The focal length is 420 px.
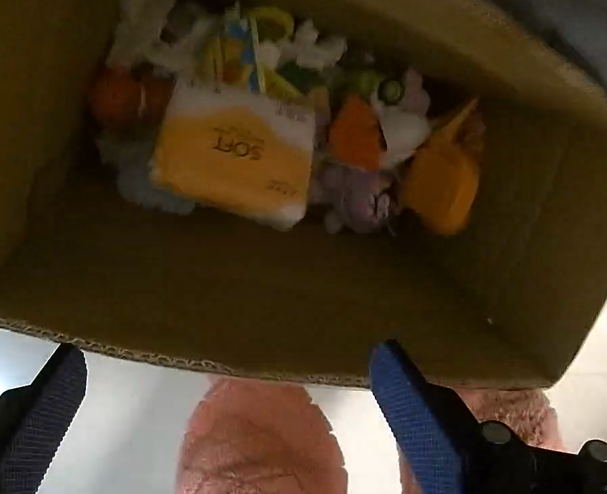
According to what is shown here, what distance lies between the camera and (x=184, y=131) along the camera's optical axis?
0.247 meters

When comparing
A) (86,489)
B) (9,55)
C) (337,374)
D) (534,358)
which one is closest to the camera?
(9,55)

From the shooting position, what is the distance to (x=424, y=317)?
11.10 inches

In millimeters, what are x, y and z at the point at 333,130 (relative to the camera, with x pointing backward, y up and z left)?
(-329, 95, -26)

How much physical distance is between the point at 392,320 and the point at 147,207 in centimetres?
18.9

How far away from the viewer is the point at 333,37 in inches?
12.41

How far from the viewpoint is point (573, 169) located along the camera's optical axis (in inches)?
10.25

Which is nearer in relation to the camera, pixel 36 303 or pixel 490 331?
pixel 36 303

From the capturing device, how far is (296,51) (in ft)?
0.990

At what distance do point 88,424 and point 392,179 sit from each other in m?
0.577

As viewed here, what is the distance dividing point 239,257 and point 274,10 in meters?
0.191

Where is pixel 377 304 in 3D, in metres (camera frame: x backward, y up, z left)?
(-0.275, -0.039, -0.051)

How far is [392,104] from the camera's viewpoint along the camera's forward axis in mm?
346

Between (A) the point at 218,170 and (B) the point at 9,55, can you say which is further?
(A) the point at 218,170

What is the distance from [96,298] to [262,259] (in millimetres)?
124

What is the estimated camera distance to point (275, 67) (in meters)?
0.302

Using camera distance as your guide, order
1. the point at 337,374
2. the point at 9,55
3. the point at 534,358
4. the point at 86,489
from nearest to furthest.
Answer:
the point at 9,55 → the point at 337,374 → the point at 534,358 → the point at 86,489

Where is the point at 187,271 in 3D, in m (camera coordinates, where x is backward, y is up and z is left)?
(-0.225, -0.014, 0.065)

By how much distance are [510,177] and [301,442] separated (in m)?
0.290

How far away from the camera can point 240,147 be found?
261 mm

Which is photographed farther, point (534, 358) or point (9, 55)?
point (534, 358)

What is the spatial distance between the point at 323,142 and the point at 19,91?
9.69 inches

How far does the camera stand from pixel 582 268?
0.799ft
